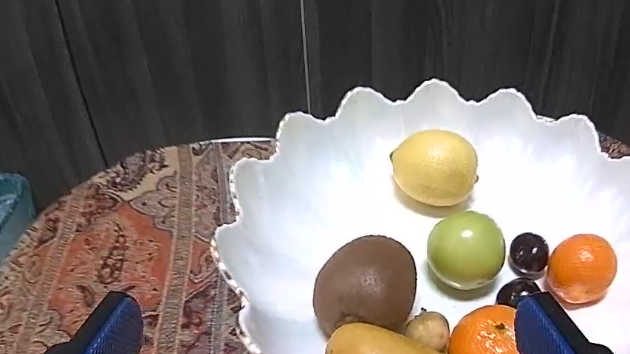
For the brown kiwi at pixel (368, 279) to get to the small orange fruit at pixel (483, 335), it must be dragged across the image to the right.
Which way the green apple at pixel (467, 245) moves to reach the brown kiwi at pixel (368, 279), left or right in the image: left.
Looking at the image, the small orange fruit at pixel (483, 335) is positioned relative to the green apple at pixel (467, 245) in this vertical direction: down.
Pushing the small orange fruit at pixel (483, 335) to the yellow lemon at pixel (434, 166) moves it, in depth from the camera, farther
